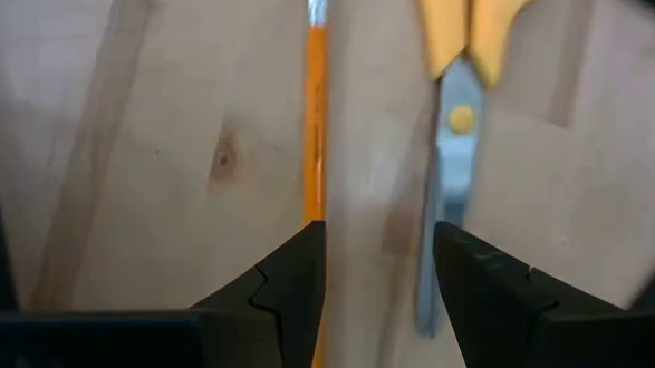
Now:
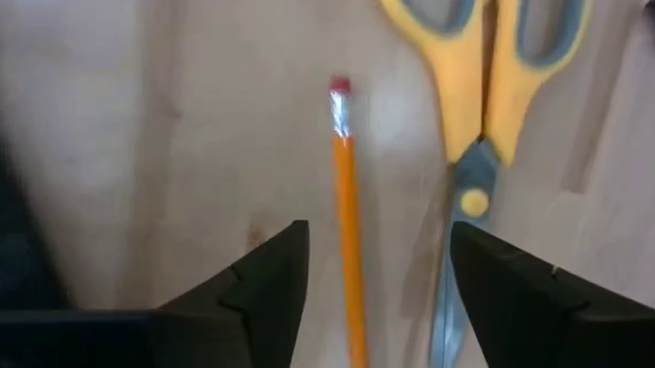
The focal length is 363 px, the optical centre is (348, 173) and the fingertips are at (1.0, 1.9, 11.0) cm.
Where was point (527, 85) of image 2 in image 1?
[508, 1]
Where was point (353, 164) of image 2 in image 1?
[326, 56]
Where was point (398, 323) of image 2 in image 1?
[379, 259]
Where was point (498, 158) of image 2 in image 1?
[482, 75]
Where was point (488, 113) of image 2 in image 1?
[472, 28]
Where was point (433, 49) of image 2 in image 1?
out of view
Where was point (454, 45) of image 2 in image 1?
out of view
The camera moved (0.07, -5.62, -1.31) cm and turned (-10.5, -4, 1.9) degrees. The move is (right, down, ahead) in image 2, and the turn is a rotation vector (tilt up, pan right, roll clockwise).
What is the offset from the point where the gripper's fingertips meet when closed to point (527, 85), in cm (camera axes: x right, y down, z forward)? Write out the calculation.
Same point in image 1: (508, 1)
Lens distortion: small
With the camera's turn undone = (508, 1) rotated by (10.5, 4, -1.9) degrees = (553, -105)
Disparity in y = -105 - 85 = -190 px
Pixels from centre = -105 - 173 = -278 px
Depth = (focal length * move down - pixels from centre * move ahead) / disparity = (363 * (-5.62) - (-278) * (-1.31)) / (-190) = (-2040.06 - 364.18) / (-190) = -2404.24 / (-190) = 12.7 cm
Right of the camera = (x - centre x) * depth / focal length = (527 - 348) * 12.7 / 363 = 6.3 cm
Down from the camera = (y - centre y) * depth / focal length = (85 - 173) * 12.7 / 363 = -3.1 cm
Offset = (right, down, depth) - fingertips = (6.3, -3.1, 12.7) - (1.0, 1.9, 11.0) = (5.3, -5.0, 1.7) cm
If I closed now, would that point be between the fingertips? no
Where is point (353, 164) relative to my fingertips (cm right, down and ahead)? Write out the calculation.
Same point in image 1: (326, 56)
Lens distortion: small
With the camera's turn undone = (326, 56) rotated by (10.5, 4, -1.9) degrees = (345, -22)
Disparity in y = -22 - 164 = -186 px
Pixels from centre = -22 - 173 = -195 px
Depth = (focal length * move down - pixels from centre * move ahead) / disparity = (363 * (-5.62) - (-195) * (-1.31)) / (-186) = (-2040.06 - 255.45) / (-186) = -2295.51 / (-186) = 12.3 cm
Right of the camera = (x - centre x) * depth / focal length = (353 - 348) * 12.3 / 363 = 0.2 cm
Down from the camera = (y - centre y) * depth / focal length = (164 - 173) * 12.3 / 363 = -0.3 cm
Offset = (right, down, depth) - fingertips = (0.2, -0.3, 12.3) - (1.0, 1.9, 11.0) = (-0.8, -2.2, 1.3) cm
If I closed now, would that point be between the fingertips? no
